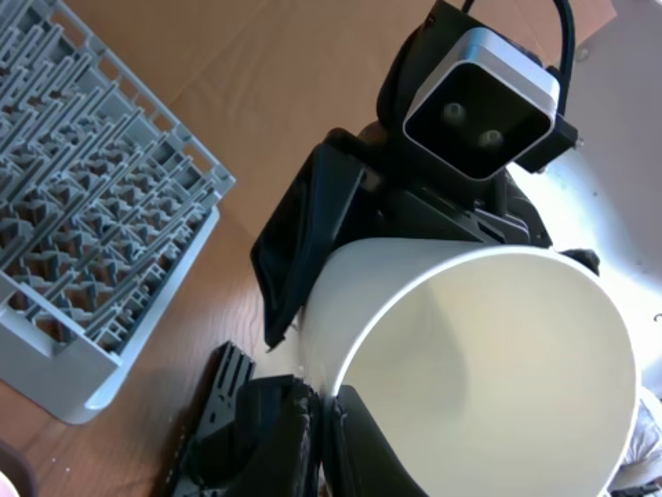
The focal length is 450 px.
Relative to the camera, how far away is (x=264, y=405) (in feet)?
1.46

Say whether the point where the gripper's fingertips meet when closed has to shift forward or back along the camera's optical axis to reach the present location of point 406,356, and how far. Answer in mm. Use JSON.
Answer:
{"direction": "forward", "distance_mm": 45}

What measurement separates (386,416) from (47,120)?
25.60 inches

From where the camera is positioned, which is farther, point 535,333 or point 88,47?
point 88,47

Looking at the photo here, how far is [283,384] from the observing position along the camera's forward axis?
46.8cm

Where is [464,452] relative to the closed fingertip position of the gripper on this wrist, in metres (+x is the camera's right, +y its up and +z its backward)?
(0.041, -0.023, -0.031)

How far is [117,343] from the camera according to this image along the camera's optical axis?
0.52 m

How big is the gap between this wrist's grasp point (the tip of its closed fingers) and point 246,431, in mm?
378

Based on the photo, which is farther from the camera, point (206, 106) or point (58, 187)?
point (206, 106)

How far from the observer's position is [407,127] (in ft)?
0.60

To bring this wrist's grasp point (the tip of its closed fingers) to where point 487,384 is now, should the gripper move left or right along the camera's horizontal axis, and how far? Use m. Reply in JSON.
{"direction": "right", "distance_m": 0.049}

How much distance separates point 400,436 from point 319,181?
89mm

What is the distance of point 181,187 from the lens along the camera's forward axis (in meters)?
0.78

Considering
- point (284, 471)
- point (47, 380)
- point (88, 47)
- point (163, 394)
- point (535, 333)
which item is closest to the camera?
point (284, 471)

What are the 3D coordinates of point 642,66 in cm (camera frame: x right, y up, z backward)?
(253.2, 148.0, -369.5)

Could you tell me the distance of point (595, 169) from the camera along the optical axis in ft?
13.28

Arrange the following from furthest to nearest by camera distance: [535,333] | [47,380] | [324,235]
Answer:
[47,380], [324,235], [535,333]

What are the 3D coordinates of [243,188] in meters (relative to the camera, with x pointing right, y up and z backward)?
(-0.183, 0.125, -0.928)

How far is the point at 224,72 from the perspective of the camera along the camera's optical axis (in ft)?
2.70

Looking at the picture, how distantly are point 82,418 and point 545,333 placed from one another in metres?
0.46

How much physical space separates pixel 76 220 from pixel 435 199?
1.740ft

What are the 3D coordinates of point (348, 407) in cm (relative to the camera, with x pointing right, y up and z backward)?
(0.3, -2.8, -8.0)

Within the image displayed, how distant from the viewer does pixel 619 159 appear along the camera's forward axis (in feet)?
13.14

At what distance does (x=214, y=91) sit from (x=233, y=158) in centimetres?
13.1

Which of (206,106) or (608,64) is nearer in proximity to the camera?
(206,106)

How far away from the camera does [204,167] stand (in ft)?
2.79

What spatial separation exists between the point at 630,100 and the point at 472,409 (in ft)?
15.12
